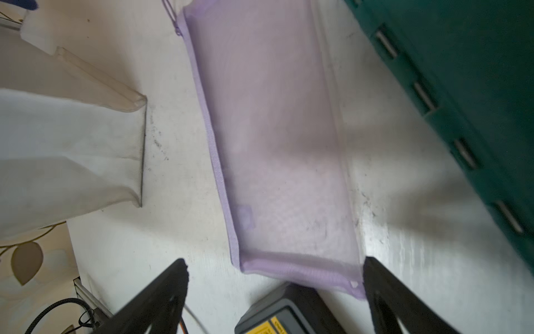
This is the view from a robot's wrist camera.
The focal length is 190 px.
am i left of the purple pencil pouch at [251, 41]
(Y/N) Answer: N
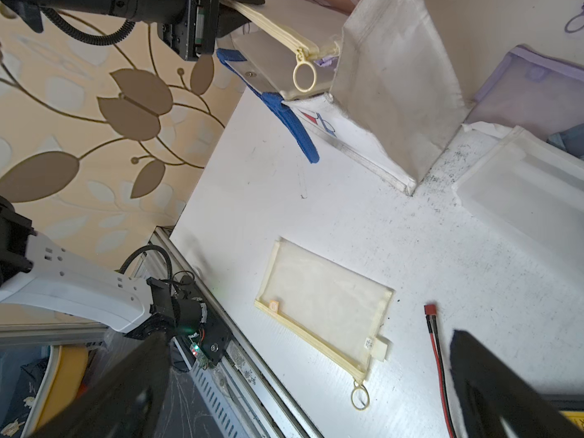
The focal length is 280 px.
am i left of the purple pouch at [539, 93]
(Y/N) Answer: Y
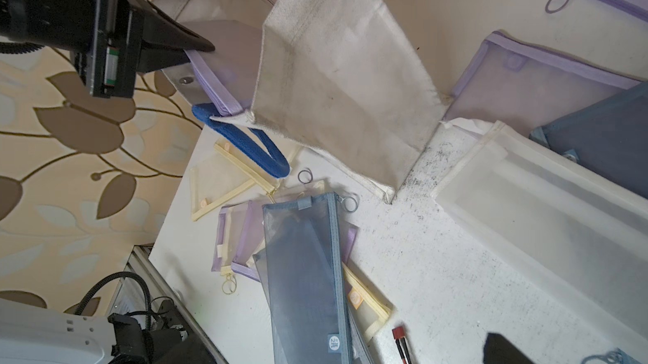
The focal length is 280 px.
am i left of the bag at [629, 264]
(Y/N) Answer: Y
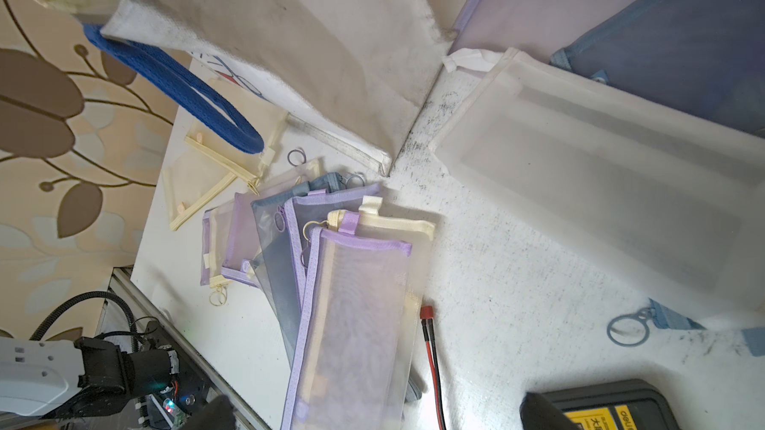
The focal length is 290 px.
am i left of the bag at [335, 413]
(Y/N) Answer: N
